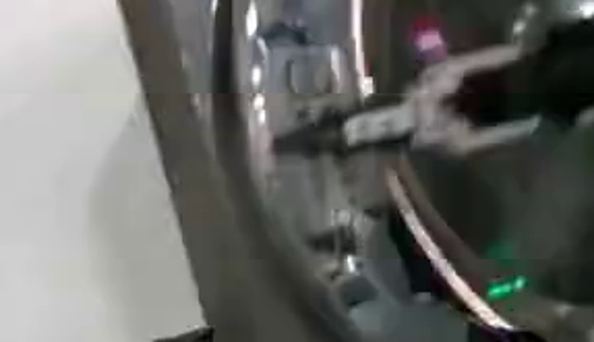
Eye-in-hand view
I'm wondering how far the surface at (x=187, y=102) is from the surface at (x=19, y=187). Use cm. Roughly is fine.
98 centimetres.

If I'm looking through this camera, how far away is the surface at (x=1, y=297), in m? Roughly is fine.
1.38 metres.

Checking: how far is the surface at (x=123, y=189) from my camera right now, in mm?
1368 millimetres.

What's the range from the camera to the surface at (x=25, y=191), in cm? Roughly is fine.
138 centimetres.

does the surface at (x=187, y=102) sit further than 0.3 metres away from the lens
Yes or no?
Yes.

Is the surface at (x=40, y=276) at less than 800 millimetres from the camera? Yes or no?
No.

